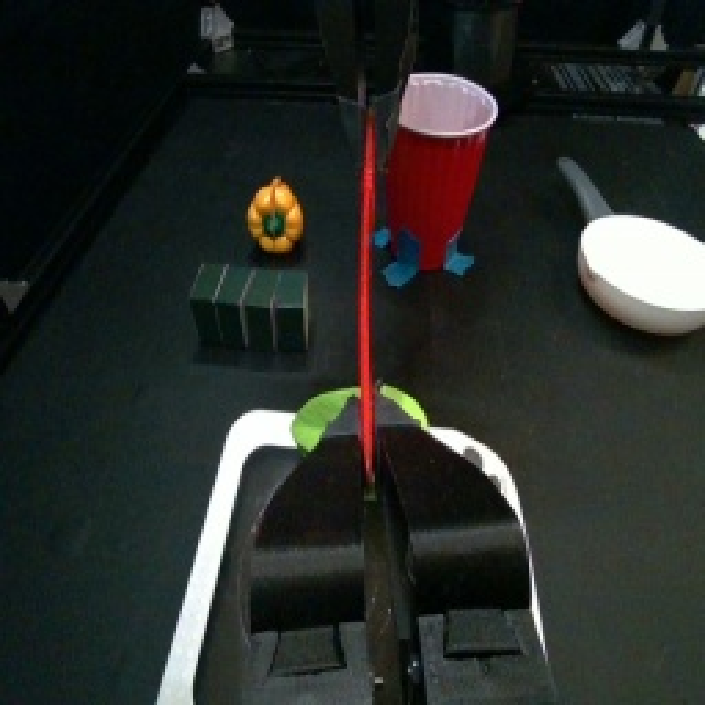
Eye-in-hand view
How long would a straight line from the surface at (590,97) to the surface at (262,359) be? about 551 millimeters
Tell which is farther away: the surface at (251,326) or the surface at (590,97). the surface at (590,97)
checking depth order, the surface at (621,425) or the surface at (676,296) nearer the camera? the surface at (621,425)
Looking at this photo, what's the depth of the surface at (262,359)? about 349 millimeters
What is the depth value of the surface at (9,318)? about 348 millimeters
Looking at this photo, what's the depth of the surface at (480,103)? about 374 millimeters
How far is it from the surface at (676,296) over to the surface at (251,326)? about 356 millimeters
Tell me the distance between the surface at (480,103) and the surface at (621,425). about 228 millimeters
